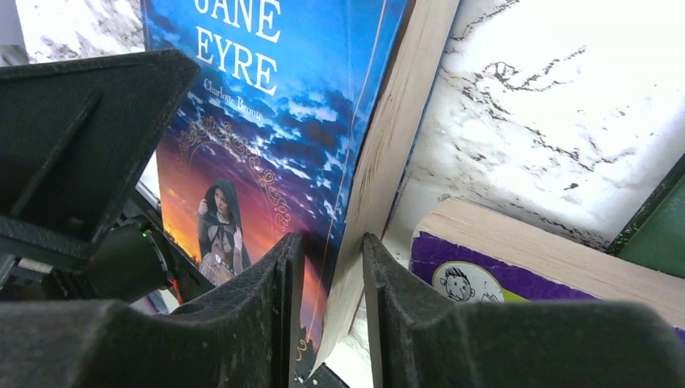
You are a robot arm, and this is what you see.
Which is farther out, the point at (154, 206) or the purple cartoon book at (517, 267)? The point at (154, 206).
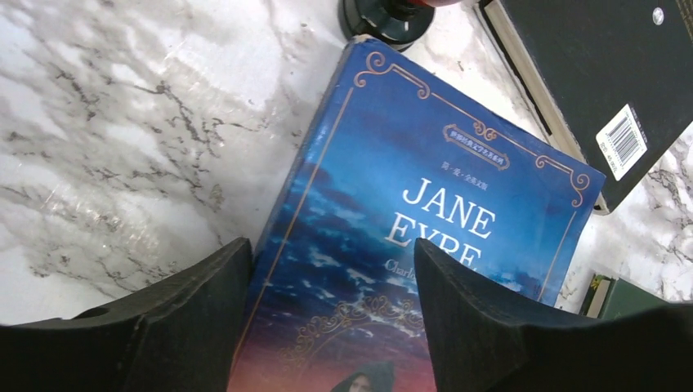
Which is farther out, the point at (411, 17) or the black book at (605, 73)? The black book at (605, 73).
